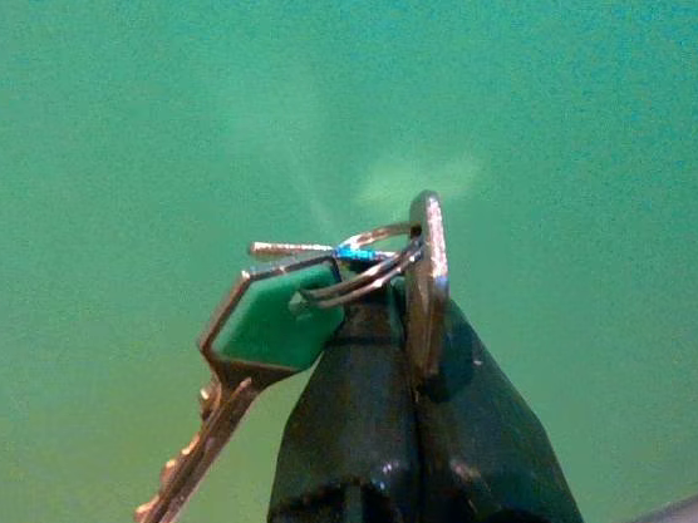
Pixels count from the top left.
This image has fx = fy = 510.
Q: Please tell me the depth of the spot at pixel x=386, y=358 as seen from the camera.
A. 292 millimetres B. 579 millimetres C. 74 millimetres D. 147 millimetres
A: C.
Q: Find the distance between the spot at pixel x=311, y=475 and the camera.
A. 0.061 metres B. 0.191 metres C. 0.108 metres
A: A.
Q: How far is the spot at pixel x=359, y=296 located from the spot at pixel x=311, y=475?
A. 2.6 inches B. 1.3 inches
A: B.
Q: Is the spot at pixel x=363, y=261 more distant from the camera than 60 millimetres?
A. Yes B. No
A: A.
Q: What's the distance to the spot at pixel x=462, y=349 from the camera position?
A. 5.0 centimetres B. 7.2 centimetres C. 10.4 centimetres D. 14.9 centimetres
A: B.
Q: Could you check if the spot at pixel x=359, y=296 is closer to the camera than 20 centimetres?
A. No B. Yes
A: B.
